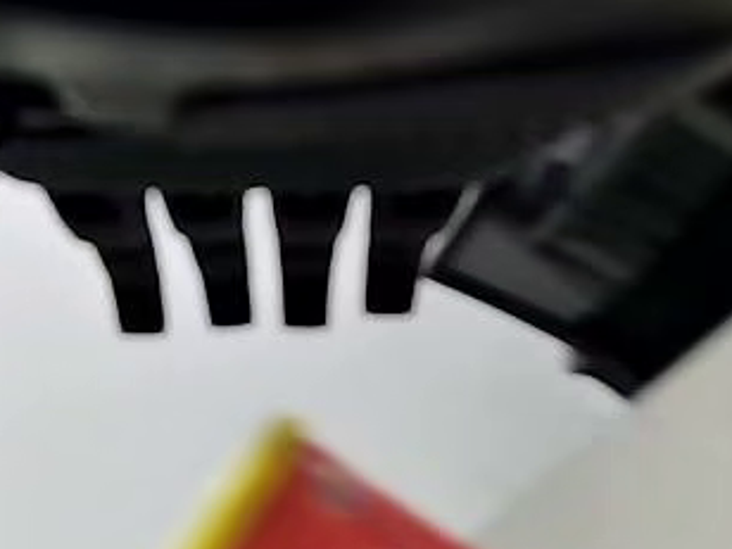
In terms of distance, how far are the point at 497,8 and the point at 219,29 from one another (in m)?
0.020

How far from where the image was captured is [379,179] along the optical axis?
0.078 meters

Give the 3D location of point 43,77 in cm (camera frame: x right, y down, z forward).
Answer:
(-2.5, -1.5, 5.5)

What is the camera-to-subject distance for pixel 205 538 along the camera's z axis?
0.421 feet

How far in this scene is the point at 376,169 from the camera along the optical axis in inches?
3.02

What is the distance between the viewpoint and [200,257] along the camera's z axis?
0.125 m

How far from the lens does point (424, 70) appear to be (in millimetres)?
59

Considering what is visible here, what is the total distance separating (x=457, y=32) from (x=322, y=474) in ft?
0.339

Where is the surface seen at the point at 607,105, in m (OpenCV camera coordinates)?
(0.020, -0.014, 0.063)

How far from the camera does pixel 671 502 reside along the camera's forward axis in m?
0.434

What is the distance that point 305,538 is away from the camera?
131 millimetres

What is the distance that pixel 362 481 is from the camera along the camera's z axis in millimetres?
146

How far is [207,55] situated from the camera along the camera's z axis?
0.182 feet

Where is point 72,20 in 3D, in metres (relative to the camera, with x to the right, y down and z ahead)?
(-0.021, -0.018, 0.052)
